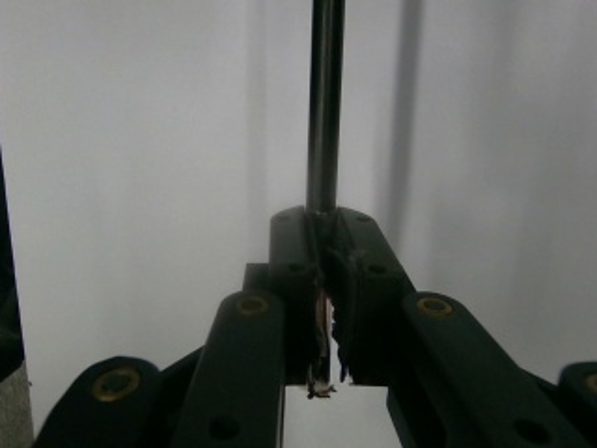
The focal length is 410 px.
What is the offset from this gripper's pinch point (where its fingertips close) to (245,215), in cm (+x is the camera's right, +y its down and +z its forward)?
(-2.7, -1.0, 6.7)

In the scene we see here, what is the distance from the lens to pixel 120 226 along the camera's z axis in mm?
188

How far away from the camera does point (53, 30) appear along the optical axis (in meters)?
0.179

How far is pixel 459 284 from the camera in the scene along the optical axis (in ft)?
0.564

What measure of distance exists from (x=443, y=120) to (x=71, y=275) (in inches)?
7.29

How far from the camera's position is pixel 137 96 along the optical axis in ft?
0.586

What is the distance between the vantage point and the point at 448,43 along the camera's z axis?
0.524 feet

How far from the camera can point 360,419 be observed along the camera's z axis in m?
0.185

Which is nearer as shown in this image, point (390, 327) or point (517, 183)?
point (390, 327)

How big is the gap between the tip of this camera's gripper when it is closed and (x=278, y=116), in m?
0.080

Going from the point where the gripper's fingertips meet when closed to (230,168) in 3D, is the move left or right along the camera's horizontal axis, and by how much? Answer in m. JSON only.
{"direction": "left", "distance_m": 0.033}

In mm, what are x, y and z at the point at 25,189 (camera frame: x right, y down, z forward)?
(-134, -17, 192)

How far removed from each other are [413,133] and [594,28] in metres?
0.072

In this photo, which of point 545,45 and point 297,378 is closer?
point 297,378

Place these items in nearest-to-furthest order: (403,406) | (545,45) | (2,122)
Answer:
(403,406)
(545,45)
(2,122)

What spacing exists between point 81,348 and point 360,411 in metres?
0.141

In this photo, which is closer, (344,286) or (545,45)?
(344,286)

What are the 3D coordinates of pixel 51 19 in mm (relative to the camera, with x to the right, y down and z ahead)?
(-113, -94, 179)

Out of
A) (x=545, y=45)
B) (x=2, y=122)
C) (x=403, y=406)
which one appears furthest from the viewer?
(x=2, y=122)

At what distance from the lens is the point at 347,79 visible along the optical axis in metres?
0.166

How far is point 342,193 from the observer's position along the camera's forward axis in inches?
6.80

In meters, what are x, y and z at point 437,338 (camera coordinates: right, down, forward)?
(0.022, 0.018, 0.064)

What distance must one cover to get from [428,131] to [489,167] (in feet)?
0.092

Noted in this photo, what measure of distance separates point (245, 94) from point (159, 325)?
11.5cm

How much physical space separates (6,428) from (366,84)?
1.139 m

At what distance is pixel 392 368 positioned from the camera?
7.7 cm

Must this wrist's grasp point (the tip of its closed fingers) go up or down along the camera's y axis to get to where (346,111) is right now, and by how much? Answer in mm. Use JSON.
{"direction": "up", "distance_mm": 53}
